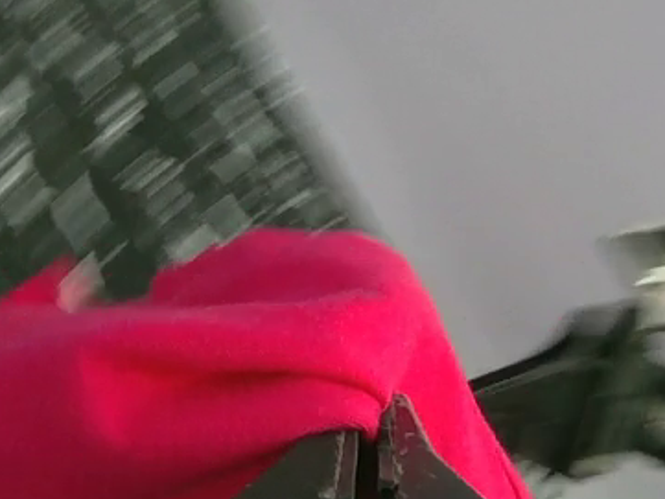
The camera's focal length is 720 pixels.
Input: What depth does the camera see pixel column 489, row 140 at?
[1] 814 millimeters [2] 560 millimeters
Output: [1]
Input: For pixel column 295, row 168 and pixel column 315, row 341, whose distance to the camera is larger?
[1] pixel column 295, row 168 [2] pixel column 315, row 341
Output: [1]
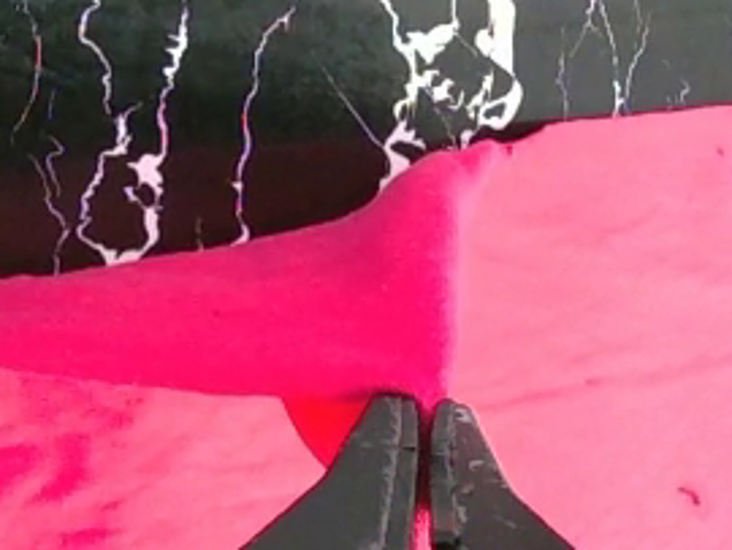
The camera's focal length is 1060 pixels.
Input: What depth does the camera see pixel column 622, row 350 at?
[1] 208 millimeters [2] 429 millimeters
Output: [2]
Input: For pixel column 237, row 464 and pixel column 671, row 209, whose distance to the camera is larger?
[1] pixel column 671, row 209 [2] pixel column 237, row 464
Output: [1]
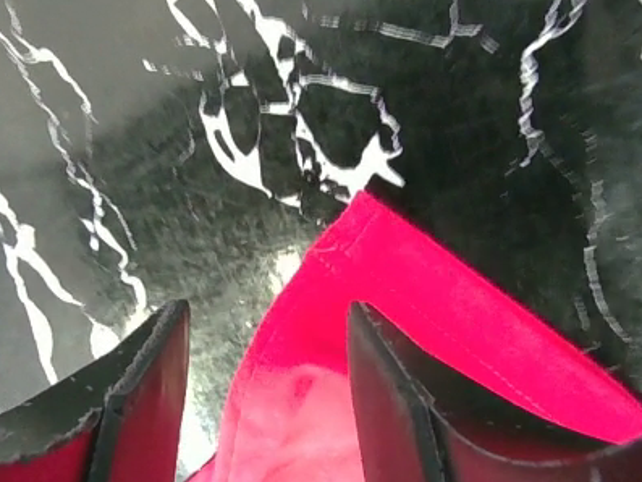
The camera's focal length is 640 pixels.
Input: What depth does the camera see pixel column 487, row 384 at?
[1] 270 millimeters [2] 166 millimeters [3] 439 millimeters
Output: [2]
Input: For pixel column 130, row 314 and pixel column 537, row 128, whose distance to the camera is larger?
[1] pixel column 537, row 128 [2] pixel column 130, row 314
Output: [2]
